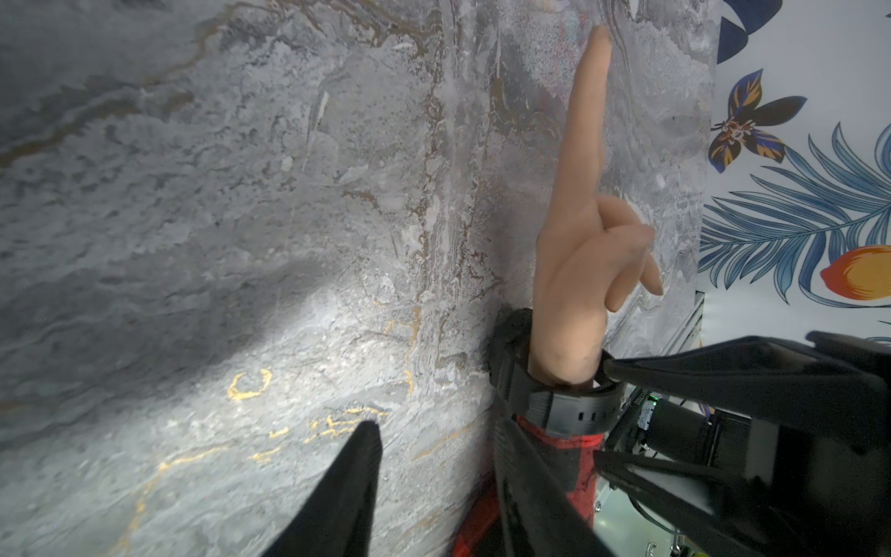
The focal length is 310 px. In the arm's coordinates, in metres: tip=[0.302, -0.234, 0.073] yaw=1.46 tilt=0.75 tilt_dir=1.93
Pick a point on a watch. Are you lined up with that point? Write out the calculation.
Watch: at (567, 412)
Going straight down, the gripper lands at: (353, 365)
Gap right in the image ≈ 0.100 m
Gap up in the image ≈ -0.038 m
Image right, in the arm's axes = (cos(yaw), sin(yaw)) = (cos(1.46), sin(1.46)) = (0.111, 0.994)
Image up, in the arm's axes = (-sin(yaw), cos(yaw)) = (-0.994, 0.111)
Move = gap right × image right + gap up × image up = 0.100 × (0.111, 0.994) + (-0.038) × (-0.994, 0.111) = (0.049, 0.095) m
Goal = tip + move = (0.302, -0.234) + (0.049, 0.095) = (0.351, -0.139) m
Length of the move = √(0.049² + 0.095²) = 0.107 m
Lined up (within 0.02 m)? 0.107 ≥ 0.02, so no
